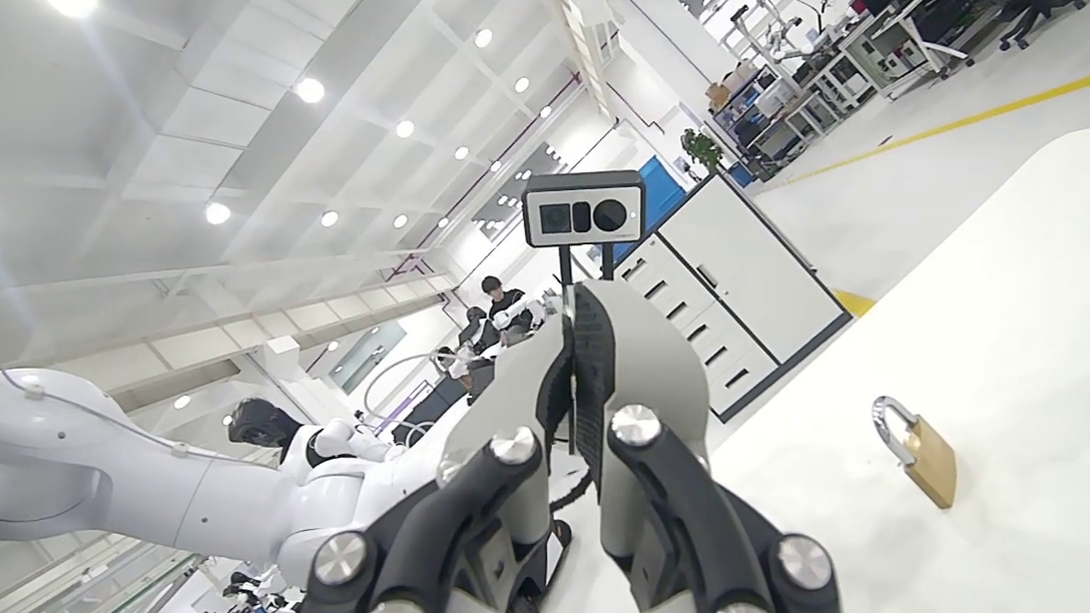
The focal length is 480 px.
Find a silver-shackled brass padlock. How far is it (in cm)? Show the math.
Pixel: (916, 451)
Edge pixels: (874, 402), (955, 489)
Size in the image = √((955 - 874)² + (489 - 402)²) = 119 px
Real size ≈ 6.4 cm
Distance = focal length · real size / size in the image = 480 · 6.4 / 119 = 25.8 cm
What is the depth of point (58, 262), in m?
3.00
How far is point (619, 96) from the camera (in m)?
5.85
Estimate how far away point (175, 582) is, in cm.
463.6
